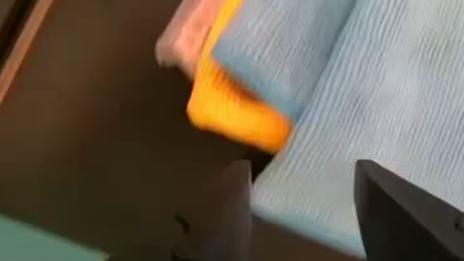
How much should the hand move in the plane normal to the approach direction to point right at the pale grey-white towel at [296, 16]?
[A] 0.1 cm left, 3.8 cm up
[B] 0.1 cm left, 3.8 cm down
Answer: A
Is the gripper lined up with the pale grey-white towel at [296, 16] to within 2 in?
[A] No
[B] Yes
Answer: B
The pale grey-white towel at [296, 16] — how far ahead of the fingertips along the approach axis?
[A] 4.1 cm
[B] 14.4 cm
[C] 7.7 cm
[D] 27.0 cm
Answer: A
